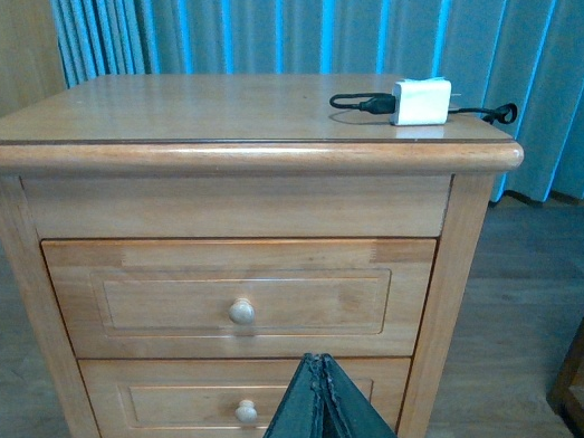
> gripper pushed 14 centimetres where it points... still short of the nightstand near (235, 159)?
Yes.
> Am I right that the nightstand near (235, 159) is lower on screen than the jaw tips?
No.
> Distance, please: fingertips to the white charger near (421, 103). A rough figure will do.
About 37 centimetres.
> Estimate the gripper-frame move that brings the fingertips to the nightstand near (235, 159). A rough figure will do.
4 centimetres left; 4 centimetres down; 28 centimetres forward.
